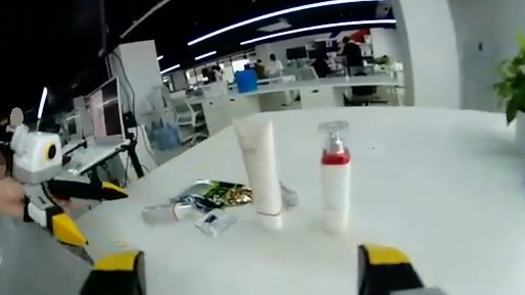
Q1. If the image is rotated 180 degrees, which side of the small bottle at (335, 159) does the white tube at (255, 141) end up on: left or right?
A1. Right.

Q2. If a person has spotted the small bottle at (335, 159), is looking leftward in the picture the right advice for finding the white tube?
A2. Yes.

